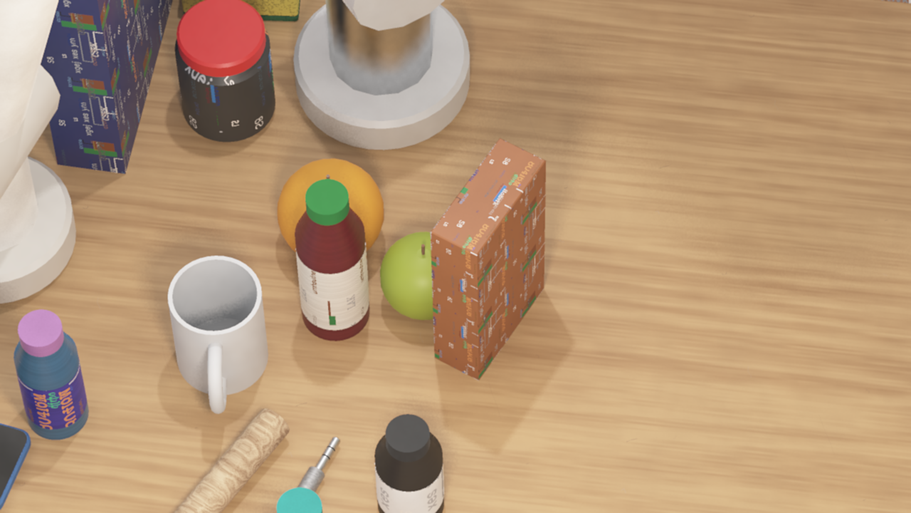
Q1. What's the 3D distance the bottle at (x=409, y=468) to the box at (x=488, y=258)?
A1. about 0.15 meters

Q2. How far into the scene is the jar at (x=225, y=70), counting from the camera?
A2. about 2.52 meters

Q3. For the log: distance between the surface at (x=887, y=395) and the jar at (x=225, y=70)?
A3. about 0.53 meters

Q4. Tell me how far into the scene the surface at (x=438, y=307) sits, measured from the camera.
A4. about 2.43 meters

